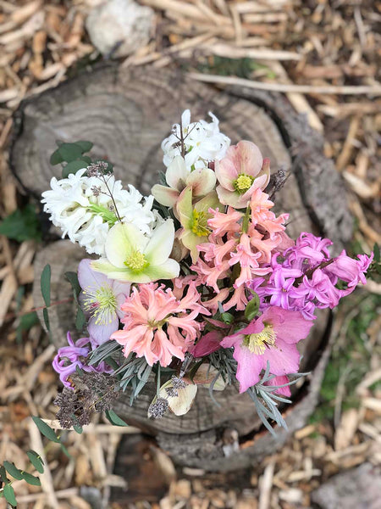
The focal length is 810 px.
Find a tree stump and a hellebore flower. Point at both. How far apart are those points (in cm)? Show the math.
Tree stump: at (136, 161), depth ≈ 81.9 cm
Hellebore flower: at (267, 345), depth ≈ 61.2 cm
Difference in the image plane ≈ 19.9 cm
Depth difference = 81.9 - 61.2 = 20.7 cm
Total distance = √(difference in the image plane² + depth difference²) = √(19.9² + 20.7²) = 28.7 cm
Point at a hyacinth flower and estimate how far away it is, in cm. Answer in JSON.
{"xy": [309, 276], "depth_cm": 58.7}
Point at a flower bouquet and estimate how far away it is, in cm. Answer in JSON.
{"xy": [187, 278], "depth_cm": 61.6}
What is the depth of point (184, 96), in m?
0.855
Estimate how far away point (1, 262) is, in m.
0.968
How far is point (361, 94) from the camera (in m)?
1.067
